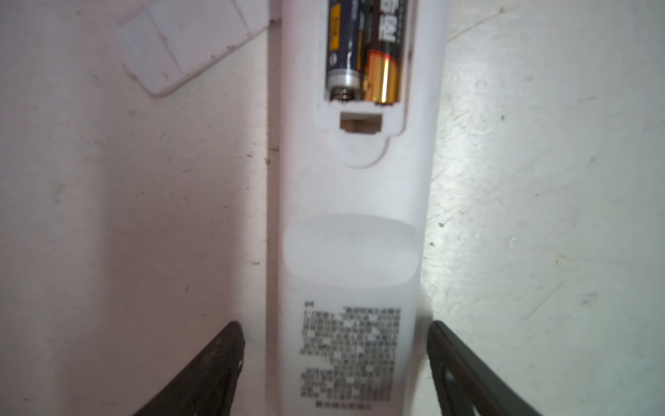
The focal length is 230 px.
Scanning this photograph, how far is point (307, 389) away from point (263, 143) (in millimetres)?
84

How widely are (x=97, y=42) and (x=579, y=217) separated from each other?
7.34 inches

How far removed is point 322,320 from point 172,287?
6.6cm

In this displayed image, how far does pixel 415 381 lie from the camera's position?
0.332 feet

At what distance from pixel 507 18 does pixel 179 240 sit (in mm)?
141

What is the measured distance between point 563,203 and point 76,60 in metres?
0.185

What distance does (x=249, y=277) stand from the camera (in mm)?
95

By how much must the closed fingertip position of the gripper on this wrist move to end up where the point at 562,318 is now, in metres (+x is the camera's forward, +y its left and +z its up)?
(0.002, -0.095, 0.007)

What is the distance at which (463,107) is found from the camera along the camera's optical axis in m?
0.084

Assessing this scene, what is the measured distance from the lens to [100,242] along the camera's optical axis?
0.305 feet

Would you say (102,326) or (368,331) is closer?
(368,331)

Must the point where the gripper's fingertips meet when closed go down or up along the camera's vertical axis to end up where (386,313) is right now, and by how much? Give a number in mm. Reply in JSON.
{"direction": "up", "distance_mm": 18}

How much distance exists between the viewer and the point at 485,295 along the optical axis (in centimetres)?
9.5

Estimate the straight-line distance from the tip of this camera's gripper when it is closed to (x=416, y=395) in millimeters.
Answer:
46

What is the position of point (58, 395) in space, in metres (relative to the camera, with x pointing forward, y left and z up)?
(0.104, 0.123, -0.079)

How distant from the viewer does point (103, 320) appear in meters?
0.098

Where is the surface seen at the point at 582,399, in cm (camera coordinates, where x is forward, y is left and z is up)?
(10.2, -10.8, -8.0)

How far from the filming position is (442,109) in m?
0.084

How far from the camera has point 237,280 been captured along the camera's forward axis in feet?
0.312

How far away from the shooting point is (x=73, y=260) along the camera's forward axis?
0.309 feet

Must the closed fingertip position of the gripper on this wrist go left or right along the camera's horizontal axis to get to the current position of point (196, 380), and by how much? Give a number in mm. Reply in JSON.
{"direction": "left", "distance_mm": 38}

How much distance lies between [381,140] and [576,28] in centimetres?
8.0

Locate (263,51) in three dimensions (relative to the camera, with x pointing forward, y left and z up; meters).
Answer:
(0.081, 0.025, 0.050)
